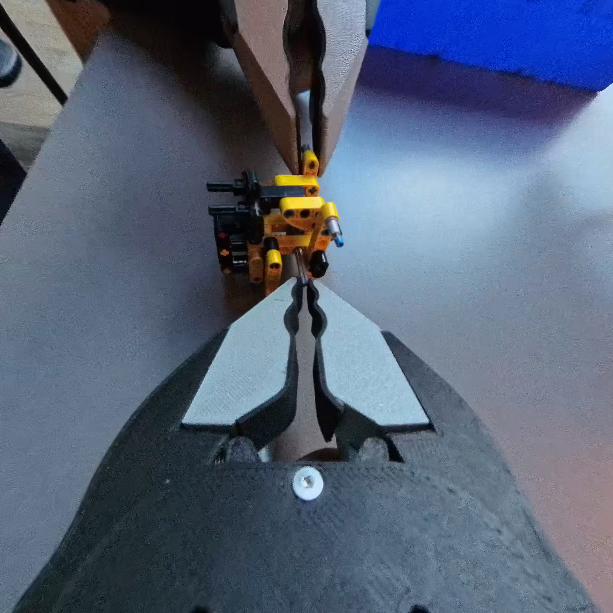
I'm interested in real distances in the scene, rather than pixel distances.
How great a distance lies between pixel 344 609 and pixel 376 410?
0.123 ft

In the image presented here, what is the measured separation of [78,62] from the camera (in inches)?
47.64

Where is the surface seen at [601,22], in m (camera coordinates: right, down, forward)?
(0.257, -0.248, 0.225)

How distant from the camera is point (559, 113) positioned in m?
0.262

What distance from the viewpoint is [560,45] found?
24.4 centimetres

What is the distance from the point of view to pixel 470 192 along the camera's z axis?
8.52 inches

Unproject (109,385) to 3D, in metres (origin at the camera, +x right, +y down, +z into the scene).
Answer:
(-0.110, 0.044, 0.143)

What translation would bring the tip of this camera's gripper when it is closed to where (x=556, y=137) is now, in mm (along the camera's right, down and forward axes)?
(243, -150, 97)

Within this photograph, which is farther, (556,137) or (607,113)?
(607,113)

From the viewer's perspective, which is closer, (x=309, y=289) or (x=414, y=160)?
(x=309, y=289)

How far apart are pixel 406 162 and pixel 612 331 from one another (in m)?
0.199

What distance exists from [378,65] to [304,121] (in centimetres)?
11.6

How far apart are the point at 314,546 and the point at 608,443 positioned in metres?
0.227

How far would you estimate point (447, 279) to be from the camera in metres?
0.187

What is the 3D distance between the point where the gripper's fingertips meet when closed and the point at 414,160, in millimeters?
161

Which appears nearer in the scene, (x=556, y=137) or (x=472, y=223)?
(x=472, y=223)

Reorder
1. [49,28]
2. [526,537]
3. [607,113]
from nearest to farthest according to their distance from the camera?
[526,537]
[607,113]
[49,28]

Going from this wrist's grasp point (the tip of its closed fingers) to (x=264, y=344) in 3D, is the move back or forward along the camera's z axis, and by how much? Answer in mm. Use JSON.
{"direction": "back", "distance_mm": 64}

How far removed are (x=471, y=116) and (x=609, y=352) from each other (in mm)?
231

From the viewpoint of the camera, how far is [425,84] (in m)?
0.254

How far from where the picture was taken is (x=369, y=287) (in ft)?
0.588

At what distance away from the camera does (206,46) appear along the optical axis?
0.781 feet

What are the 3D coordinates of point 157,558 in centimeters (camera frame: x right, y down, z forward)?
(-2.4, 4.0, 4.1)

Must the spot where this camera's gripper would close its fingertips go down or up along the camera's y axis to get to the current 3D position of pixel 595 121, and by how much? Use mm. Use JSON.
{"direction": "up", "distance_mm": 175}

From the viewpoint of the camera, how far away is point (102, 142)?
0.193 meters

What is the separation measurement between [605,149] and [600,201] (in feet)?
0.235

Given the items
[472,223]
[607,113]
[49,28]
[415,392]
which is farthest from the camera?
[49,28]
